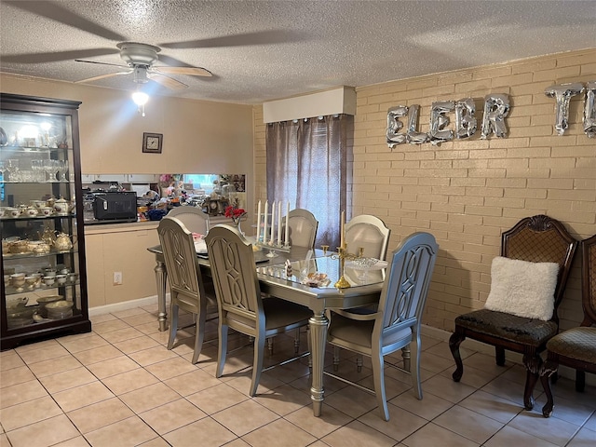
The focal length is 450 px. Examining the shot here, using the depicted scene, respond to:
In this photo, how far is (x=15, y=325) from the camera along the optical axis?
143 inches

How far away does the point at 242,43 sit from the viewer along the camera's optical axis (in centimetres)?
286

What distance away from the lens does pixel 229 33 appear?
267 centimetres

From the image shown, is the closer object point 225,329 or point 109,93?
point 225,329

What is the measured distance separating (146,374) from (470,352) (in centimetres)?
247

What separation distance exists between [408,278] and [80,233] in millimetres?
2836

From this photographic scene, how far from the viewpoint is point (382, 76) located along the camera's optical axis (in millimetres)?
3834

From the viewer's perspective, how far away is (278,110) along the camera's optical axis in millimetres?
4918

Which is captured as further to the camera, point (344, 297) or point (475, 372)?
point (475, 372)

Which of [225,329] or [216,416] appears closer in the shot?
[216,416]

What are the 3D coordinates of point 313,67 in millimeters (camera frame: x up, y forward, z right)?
(1219, 3500, 120)

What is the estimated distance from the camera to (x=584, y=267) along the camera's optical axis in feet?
9.45

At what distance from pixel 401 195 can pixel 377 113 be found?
0.80 metres

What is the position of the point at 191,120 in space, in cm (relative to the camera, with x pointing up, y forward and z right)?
(114, 497, -118)

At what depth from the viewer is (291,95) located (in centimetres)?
476

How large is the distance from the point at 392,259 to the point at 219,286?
1232mm

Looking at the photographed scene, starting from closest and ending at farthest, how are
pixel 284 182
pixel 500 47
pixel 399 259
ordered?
pixel 399 259 < pixel 500 47 < pixel 284 182

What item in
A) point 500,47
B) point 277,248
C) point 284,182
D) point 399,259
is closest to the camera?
point 399,259

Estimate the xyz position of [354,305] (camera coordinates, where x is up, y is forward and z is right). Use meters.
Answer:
(-0.47, 2.54, 0.32)

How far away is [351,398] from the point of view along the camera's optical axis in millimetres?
2826

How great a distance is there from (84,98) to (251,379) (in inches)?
120

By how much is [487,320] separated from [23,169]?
3749 millimetres

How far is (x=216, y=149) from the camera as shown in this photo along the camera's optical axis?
520 centimetres
